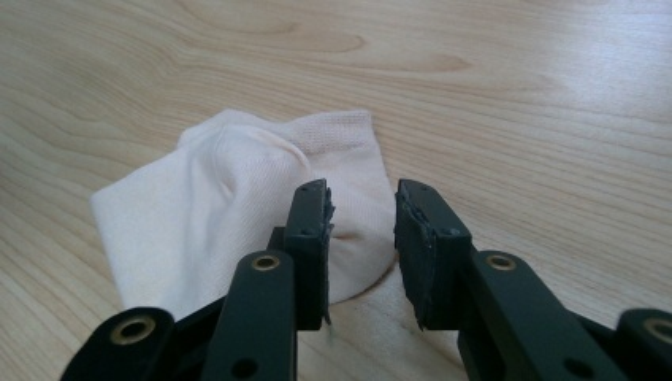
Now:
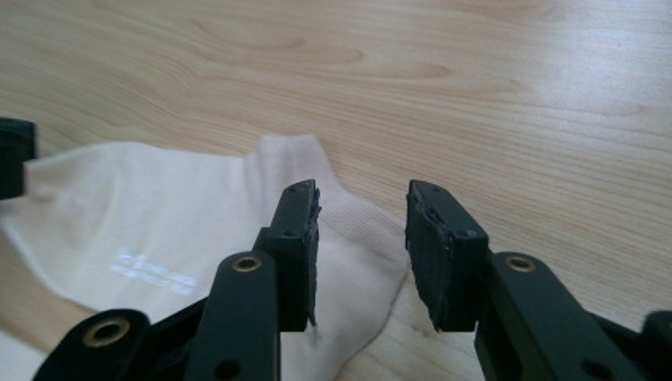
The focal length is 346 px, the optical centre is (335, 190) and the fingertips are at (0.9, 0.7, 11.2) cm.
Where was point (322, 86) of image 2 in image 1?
[316, 79]
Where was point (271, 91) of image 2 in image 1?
[258, 83]
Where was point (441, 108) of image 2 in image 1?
[455, 110]
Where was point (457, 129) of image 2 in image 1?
[473, 136]
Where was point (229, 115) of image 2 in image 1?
[208, 111]
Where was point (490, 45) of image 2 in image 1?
[516, 32]
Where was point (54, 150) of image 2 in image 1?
[15, 146]
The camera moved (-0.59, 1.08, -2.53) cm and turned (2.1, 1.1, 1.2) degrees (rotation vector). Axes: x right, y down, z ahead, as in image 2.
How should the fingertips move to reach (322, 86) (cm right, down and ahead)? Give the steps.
Same point in image 1: (316, 79)
Lens distortion: small
Without the rotation = (316, 79) rotated by (-2.1, -1.1, -1.2) degrees = (307, 93)
Parallax in x = 307 - 322 = -15 px
Pixels from centre = 307 - 335 = -28 px
Depth = (focal length · move right - pixels from centre · move ahead) / parallax = (346 · (-0.59) - (-28) · (-2.53)) / (-15) = (-204.14 - 70.84) / (-15) = -274.98 / (-15) = 18.3 cm
Right of the camera = (x - centre x) · depth / focal length = (322 - 335) · 18.3 / 346 = -0.7 cm
Down from the camera = (y - centre y) · depth / focal length = (86 - 190) · 18.3 / 346 = -5.5 cm
From the fingertips = (right, down, depth) - fingertips = (-0.7, -5.5, 18.3) - (0.9, 0.7, 11.2) = (-1.6, -6.2, 7.1) cm
Between the fingers? no
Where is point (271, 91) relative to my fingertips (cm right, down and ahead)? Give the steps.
Same point in image 1: (258, 83)
Lens distortion: small
Without the rotation = (258, 83) rotated by (-2.1, -1.1, -1.2) degrees = (250, 98)
Parallax in x = 250 - 271 = -21 px
Pixels from centre = 250 - 335 = -85 px
Depth = (focal length · move right - pixels from centre · move ahead) / parallax = (346 · (-0.59) - (-85) · (-2.53)) / (-21) = (-204.14 - 215.05) / (-21) = -419.19 / (-21) = 20.0 cm
Right of the camera = (x - centre x) · depth / focal length = (271 - 335) · 20.0 / 346 = -3.7 cm
Down from the camera = (y - centre y) · depth / focal length = (91 - 190) · 20.0 / 346 = -5.7 cm
From the fingertips = (right, down, depth) - fingertips = (-3.7, -5.7, 20.0) - (0.9, 0.7, 11.2) = (-4.6, -6.4, 8.8) cm
Between the fingers? no
